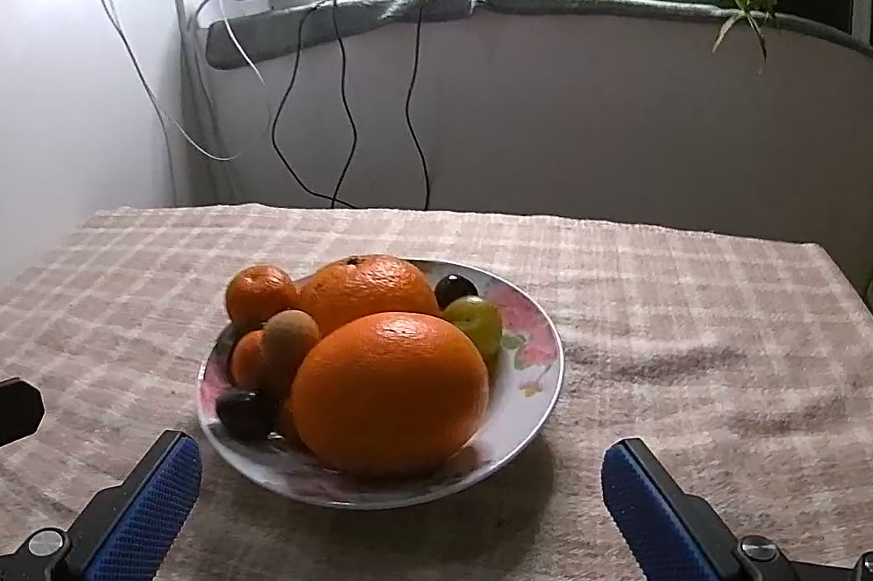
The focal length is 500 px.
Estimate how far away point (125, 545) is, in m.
0.07
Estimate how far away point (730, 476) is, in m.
0.18
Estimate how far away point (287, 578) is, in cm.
17.4
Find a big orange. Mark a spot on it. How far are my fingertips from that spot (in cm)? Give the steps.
Where the fingertips would meet: pixel (401, 436), depth: about 12.9 cm
Big orange: pixel (392, 392), depth: about 17.1 cm
Forward = object depth - fingertip depth = 17.1 - 12.9 = 4.2 cm
Right of the fingertips: about -0.3 cm
Down from the fingertips: about -0.4 cm
Straight-line distance = sqrt(forward^2 + right^2 + down^2) = sqrt(4.2^2 + (-0.3)^2 + (-0.4)^2) = 4.2 cm
